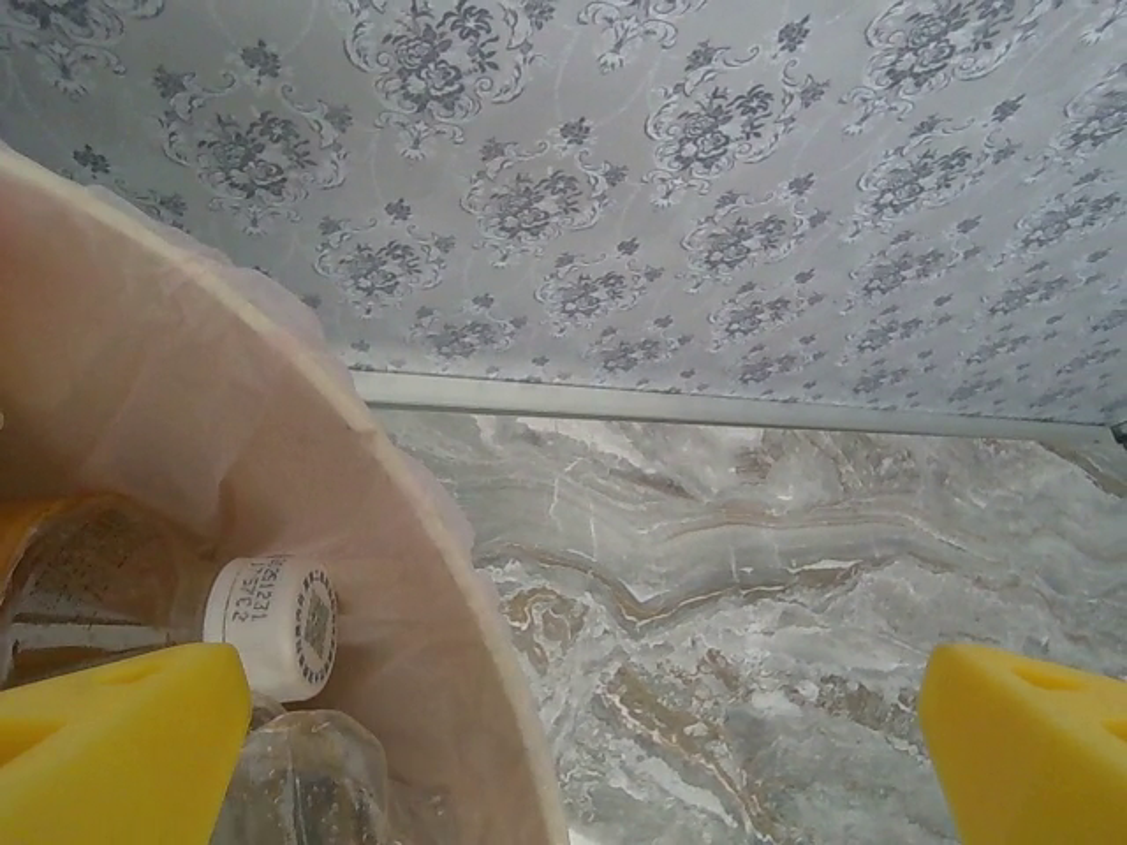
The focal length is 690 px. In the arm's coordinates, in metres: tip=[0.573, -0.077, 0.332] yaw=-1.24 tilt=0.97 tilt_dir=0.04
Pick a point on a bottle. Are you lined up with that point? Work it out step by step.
Bottle: pixel (103, 581)
Going straight down, the gripper lands at: (346, 745)
Offset right in the image ≈ -0.076 m
Offset up in the image ≈ 0.025 m
Image right, in the arm's axes = (cos(yaw), sin(yaw)) = (cos(-1.24), sin(-1.24)) = (0.325, -0.946)
Image up, in the arm's axes = (-sin(yaw), cos(yaw)) = (0.946, 0.325)
Move = offset right × image right + offset up × image up = -0.076 × (0.325, -0.946) + 0.025 × (0.946, 0.325) = (-0.001, 0.080) m
Goal = tip + move = (0.573, -0.077) + (-0.001, 0.080) = (0.572, 0.003) m
Distance to move = √((-0.001)² + 0.080²) = 0.080 m
Lined up (within 0.02 m)? 0.080 ≥ 0.02, so no
